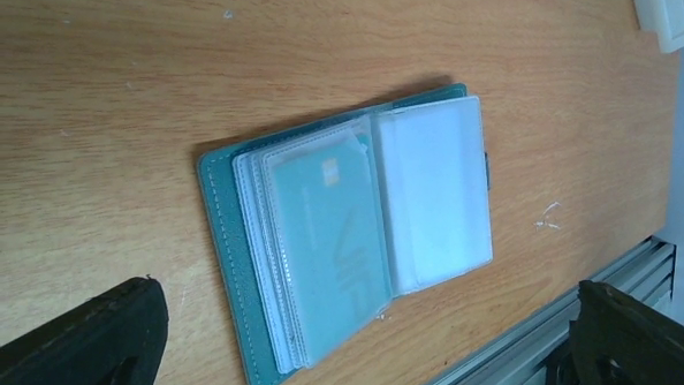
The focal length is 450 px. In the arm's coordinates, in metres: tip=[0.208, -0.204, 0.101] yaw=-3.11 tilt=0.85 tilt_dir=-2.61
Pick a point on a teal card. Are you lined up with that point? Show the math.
Teal card: at (324, 189)
Where the gripper would land if lowered straight down: (184, 220)
Gap right in the image ≈ 0.052 m
Gap up in the image ≈ 0.006 m
Image right, in the arm's axes = (cos(yaw), sin(yaw)) = (cos(-3.11), sin(-3.11)) = (-1.000, -0.032)
Image up, in the arm's axes = (-sin(yaw), cos(yaw)) = (0.032, -1.000)
Move = gap right × image right + gap up × image up = 0.052 × (-1.000, -0.032) + 0.006 × (0.032, -1.000) = (-0.052, -0.008) m
Goal = tip + move = (0.208, -0.204) + (-0.052, -0.008) = (0.156, -0.212) m
Length of the move = √((-0.052)² + (-0.008)²) = 0.053 m
Lined up (within 0.02 m)? 0.053 ≥ 0.02, so no
